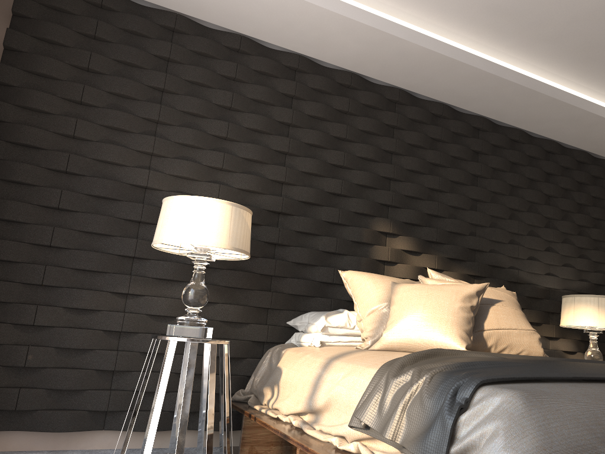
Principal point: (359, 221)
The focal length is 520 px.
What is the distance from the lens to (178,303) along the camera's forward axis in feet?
9.50

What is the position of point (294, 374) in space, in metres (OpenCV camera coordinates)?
(-0.32, 0.74, 2.51)

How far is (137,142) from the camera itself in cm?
294

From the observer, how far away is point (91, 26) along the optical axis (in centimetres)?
291

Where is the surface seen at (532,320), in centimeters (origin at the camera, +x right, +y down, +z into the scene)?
(137, 78, 412)

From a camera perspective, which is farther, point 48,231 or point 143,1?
point 143,1

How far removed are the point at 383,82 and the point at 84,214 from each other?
2.25 metres

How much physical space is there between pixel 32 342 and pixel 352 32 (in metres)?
2.46

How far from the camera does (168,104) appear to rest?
10.1 feet

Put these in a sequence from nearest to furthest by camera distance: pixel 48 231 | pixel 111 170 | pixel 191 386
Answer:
pixel 191 386 < pixel 48 231 < pixel 111 170

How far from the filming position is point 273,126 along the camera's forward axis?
3.35 meters

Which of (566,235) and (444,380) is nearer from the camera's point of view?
(444,380)

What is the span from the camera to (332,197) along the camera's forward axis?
11.5ft

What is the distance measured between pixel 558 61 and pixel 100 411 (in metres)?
3.60

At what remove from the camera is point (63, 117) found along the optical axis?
2774 mm

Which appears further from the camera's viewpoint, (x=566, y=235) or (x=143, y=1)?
(x=566, y=235)

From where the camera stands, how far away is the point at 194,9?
3115 millimetres

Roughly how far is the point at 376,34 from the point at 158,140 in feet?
4.77

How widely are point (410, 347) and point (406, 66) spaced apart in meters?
2.00

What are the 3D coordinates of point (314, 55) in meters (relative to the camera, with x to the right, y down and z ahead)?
(-0.30, -1.12, 3.51)

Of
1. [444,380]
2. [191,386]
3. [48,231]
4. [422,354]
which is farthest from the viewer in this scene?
[48,231]

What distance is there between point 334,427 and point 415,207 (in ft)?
6.88

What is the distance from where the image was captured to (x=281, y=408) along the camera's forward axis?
8.07 ft
